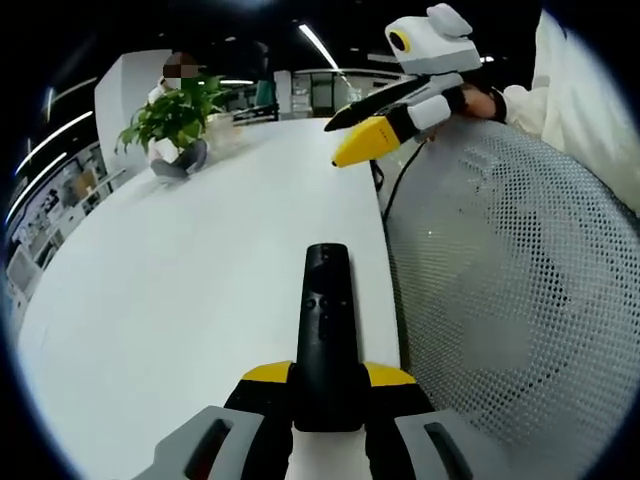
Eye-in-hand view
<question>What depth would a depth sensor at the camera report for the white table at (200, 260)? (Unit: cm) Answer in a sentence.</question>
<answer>Seen from the camera, the white table at (200, 260) lies at a depth of 19.7 centimetres.</answer>
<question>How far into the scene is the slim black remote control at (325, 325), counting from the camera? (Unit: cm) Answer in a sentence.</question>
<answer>The distance between the lens and the slim black remote control at (325, 325) is 11.6 centimetres.</answer>
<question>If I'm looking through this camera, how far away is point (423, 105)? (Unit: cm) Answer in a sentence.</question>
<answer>Judging by eye, point (423, 105) is 10.8 centimetres from the camera.</answer>
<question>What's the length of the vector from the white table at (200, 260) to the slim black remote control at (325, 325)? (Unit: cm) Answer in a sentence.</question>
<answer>The white table at (200, 260) and the slim black remote control at (325, 325) are 16.4 centimetres apart.</answer>
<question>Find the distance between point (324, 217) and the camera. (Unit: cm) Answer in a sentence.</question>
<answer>The range from the camera to point (324, 217) is 24.8 centimetres.</answer>
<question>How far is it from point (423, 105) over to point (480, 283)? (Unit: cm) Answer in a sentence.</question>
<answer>The distance of point (423, 105) from point (480, 283) is about 12.9 centimetres.</answer>
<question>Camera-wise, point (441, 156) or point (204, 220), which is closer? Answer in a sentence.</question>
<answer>Of point (441, 156) and point (204, 220), the camera is closer to point (441, 156).</answer>
